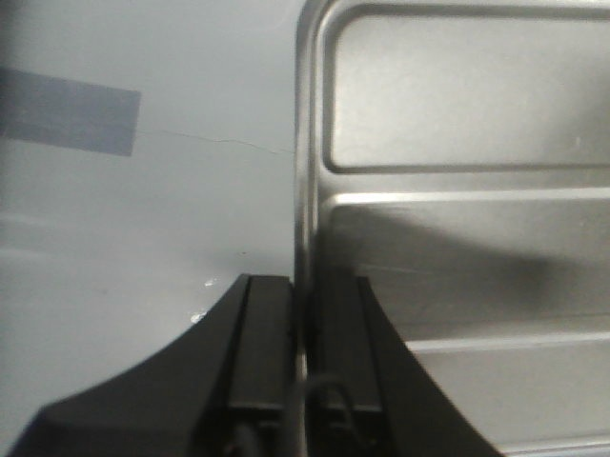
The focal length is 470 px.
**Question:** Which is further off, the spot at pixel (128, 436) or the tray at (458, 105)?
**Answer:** My answer is the tray at (458, 105).

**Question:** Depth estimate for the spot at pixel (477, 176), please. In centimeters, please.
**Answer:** Around 13.0 centimeters.

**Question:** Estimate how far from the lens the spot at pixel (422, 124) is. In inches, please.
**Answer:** Looks like 5.0 inches.

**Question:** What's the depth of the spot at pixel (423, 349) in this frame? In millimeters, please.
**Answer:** Roughly 140 millimeters from the viewpoint.

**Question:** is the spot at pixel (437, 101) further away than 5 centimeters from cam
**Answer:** yep

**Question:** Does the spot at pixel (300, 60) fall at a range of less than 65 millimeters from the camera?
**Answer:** nope

